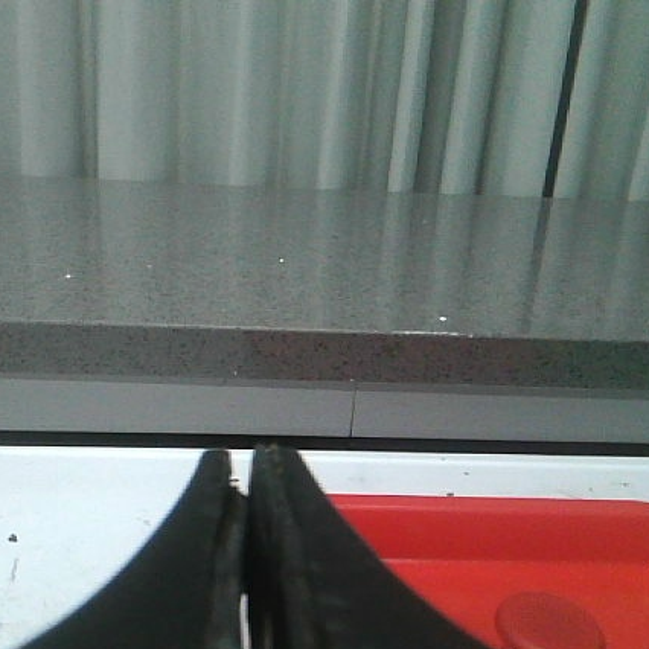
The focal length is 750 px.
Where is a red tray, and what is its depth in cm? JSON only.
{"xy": [646, 567], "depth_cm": 43.2}
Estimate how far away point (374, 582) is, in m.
0.08
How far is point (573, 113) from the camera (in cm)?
105.0
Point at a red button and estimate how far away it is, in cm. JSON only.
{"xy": [546, 628], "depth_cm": 27.4}
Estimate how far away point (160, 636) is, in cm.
6.8
